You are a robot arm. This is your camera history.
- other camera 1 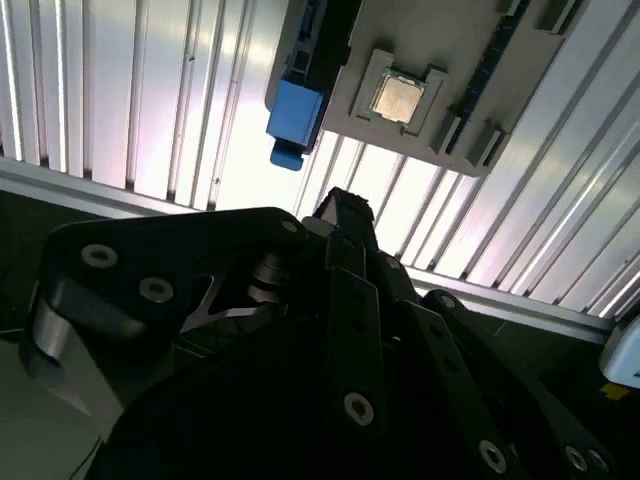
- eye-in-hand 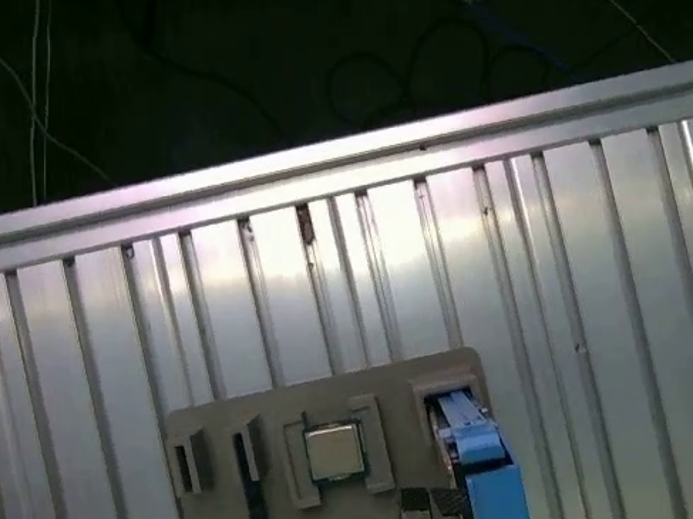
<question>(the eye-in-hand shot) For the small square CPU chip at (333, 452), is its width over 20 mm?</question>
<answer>yes</answer>
